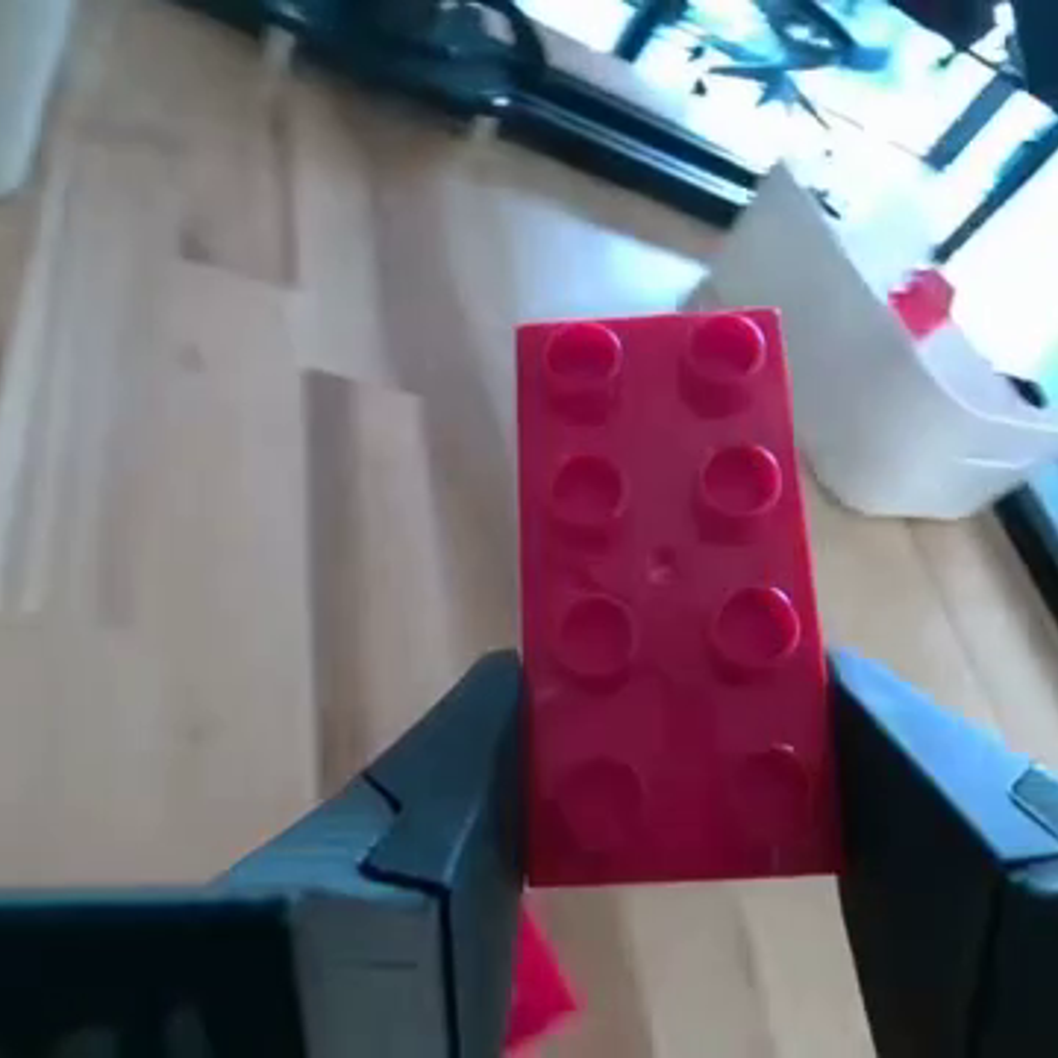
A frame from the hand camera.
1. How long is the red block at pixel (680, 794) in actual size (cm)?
I'd guess 6.0 cm.
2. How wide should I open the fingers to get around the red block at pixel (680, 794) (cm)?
About 3.0 cm.
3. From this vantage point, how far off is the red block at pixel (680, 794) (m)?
It's 0.092 m away.
